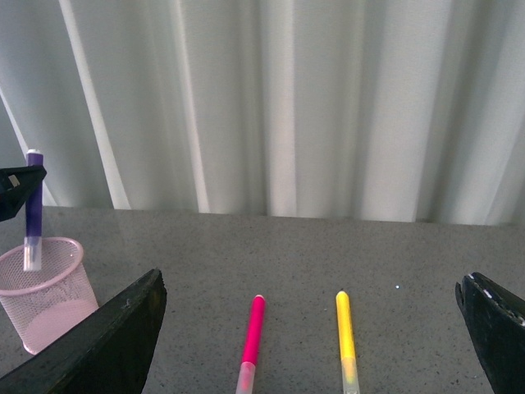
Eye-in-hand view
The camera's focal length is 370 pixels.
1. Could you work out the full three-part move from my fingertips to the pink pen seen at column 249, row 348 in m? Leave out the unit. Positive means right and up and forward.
[-0.037, -0.271, +0.156]
